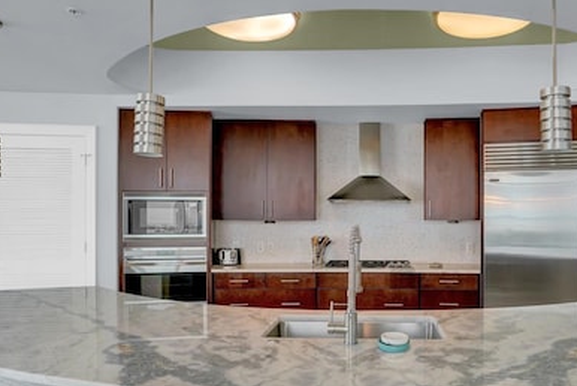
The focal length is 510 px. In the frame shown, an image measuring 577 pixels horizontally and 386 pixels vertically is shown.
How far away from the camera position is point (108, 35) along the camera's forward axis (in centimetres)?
311

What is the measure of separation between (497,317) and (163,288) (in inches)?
126

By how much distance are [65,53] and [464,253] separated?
370 centimetres

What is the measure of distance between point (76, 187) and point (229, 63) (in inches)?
64.7

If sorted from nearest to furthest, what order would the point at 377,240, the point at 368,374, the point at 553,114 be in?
1. the point at 368,374
2. the point at 553,114
3. the point at 377,240

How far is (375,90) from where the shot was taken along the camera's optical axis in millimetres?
4156

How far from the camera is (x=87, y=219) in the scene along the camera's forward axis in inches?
177

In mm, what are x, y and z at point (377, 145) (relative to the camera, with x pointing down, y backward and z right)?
(-450, -4865, 865)

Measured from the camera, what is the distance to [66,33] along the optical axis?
3.11 metres

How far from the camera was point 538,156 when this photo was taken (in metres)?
3.98

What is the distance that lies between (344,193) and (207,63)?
1635 mm

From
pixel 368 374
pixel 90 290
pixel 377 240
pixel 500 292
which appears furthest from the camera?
pixel 377 240

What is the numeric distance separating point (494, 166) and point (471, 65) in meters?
0.86

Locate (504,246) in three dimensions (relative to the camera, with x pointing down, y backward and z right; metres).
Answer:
(0.44, -4.03, 1.81)

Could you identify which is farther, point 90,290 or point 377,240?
point 377,240

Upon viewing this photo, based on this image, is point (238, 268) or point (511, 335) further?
point (238, 268)

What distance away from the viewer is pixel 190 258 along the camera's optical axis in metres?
4.54

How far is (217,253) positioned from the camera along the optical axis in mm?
5094

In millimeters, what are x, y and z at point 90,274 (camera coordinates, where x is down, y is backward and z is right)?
(696, -4468, -1638)

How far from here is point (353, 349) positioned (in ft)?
5.20

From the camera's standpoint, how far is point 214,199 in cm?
489

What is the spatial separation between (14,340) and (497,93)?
11.8ft

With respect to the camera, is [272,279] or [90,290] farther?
[272,279]
